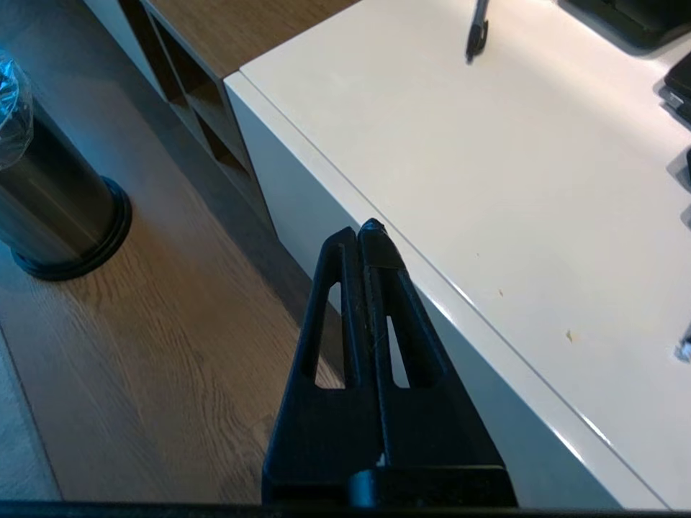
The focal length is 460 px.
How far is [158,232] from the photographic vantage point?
0.83 meters

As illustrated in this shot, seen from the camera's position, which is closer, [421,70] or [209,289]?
[421,70]

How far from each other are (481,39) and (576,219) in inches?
7.45

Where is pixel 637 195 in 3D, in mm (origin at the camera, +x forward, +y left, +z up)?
(342, -209, 46)

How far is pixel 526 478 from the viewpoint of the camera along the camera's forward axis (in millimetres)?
370

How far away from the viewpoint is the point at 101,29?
43.65 inches

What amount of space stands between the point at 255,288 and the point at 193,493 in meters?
0.32

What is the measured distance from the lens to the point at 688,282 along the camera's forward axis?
12.19 inches

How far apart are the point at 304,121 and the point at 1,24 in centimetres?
124.6

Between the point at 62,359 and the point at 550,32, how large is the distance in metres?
0.80

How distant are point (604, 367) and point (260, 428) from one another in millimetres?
513

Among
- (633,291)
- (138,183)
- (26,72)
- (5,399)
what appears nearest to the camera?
(633,291)

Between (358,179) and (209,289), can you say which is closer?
(358,179)

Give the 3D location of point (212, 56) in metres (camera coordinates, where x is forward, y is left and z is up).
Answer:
(0.430, 0.127, 0.192)

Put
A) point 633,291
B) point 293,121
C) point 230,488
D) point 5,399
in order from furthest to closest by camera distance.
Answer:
point 5,399 > point 230,488 > point 293,121 > point 633,291

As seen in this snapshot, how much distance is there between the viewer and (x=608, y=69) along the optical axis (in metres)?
0.40

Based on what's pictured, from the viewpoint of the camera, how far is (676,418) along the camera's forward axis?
0.893ft

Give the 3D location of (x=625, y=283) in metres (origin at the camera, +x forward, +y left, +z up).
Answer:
(0.312, -0.183, -0.016)

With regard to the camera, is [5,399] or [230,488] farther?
[5,399]

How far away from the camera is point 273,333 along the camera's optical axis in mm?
734

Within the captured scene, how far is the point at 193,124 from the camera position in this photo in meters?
0.78

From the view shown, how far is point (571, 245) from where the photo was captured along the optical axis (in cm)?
32.6

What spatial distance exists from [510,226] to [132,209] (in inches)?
29.29
